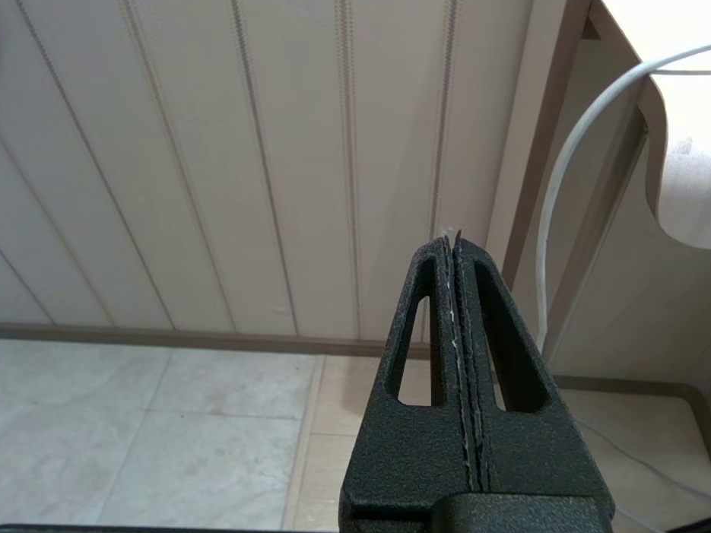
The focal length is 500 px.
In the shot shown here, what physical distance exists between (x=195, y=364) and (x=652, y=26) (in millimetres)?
875

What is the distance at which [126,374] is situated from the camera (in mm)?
932

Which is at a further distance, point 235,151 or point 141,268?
point 141,268

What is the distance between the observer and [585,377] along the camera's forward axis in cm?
87.0

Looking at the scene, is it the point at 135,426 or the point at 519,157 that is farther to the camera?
the point at 135,426

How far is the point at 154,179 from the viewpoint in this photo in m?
0.718

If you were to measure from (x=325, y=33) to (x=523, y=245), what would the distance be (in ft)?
1.113

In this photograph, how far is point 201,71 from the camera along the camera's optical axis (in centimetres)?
60.2

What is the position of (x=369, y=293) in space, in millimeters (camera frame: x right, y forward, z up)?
(26, 846, -47)

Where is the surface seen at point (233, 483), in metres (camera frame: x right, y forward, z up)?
(-0.190, 0.788, -0.341)

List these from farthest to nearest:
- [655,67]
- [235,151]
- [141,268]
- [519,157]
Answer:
[141,268] > [235,151] > [519,157] > [655,67]

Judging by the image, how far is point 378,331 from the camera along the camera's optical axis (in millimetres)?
922

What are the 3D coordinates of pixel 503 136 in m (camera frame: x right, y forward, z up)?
(0.189, 0.615, 0.166)

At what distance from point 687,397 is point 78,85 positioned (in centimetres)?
107.1

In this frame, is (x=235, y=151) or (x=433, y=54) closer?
(x=433, y=54)

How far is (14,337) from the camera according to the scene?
3.286ft

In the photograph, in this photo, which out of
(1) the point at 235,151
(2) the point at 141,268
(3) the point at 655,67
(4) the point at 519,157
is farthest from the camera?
(2) the point at 141,268

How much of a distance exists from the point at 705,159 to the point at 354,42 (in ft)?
1.416

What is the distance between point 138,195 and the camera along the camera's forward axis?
740mm

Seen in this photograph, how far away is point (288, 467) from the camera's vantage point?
80.2 centimetres

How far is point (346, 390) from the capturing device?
90.0 cm

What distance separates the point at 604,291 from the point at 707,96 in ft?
1.765

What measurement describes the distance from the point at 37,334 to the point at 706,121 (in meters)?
1.108
